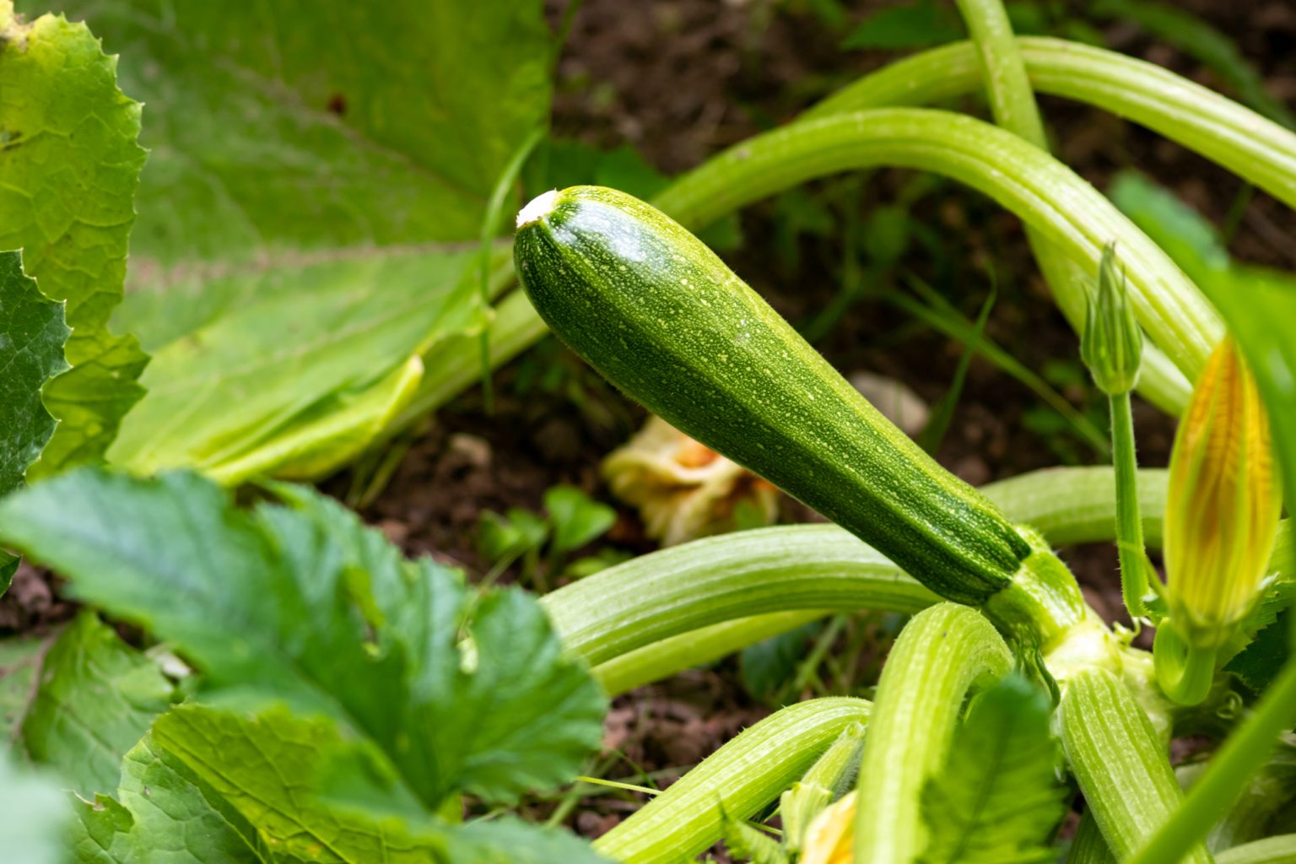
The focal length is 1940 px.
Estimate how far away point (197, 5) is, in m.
0.806
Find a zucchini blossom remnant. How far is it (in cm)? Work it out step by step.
Pixel: (686, 486)
Edges: (606, 459), (774, 515)
Size in pixels = √((774 − 606)² + (515 − 459)²) = 177 px
True size ≈ 7.0 cm
Distance from the camera = focal length × true size ÷ size in pixels = 1940 × 7.0 ÷ 177 = 76.7 cm
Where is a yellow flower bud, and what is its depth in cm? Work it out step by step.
Pixel: (1221, 501)
Edges: (1208, 644), (1231, 341)
Size in pixels = √((1231 − 1208)² + (644 − 341)²) = 304 px
True size ≈ 7.6 cm
Distance from the camera = focal length × true size ÷ size in pixels = 1940 × 7.6 ÷ 304 = 48.5 cm
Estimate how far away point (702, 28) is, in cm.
98.8
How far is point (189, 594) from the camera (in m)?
0.434
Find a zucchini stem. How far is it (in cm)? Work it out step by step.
Pixel: (1129, 508)
Edges: (1119, 394), (1136, 624)
Size in pixels = √((1136 − 1119)² + (624 − 394)²) = 231 px
True size ≈ 6.6 cm
Distance from the camera = focal length × true size ÷ size in pixels = 1940 × 6.6 ÷ 231 = 55.4 cm
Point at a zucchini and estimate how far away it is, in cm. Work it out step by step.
Pixel: (751, 385)
Edges: (525, 210), (1007, 583)
Size in pixels = √((1007 − 525)² + (583 − 210)²) = 609 px
True size ≈ 18.5 cm
Distance from the camera = focal length × true size ÷ size in pixels = 1940 × 18.5 ÷ 609 = 58.9 cm
